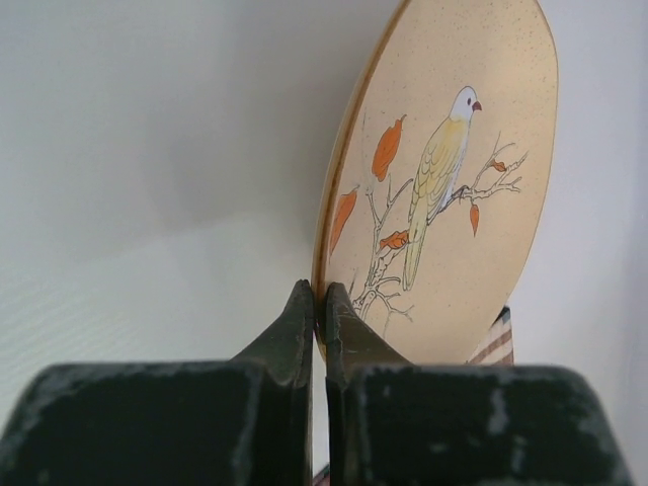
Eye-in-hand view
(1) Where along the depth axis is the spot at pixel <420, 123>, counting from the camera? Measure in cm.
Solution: About 17.5 centimetres from the camera.
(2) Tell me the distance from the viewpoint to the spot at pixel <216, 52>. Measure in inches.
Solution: Approximately 5.5 inches.
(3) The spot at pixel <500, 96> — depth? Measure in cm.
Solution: 20.7 centimetres.
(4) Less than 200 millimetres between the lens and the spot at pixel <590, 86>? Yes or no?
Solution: no
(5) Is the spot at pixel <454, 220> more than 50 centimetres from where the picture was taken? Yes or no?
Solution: no
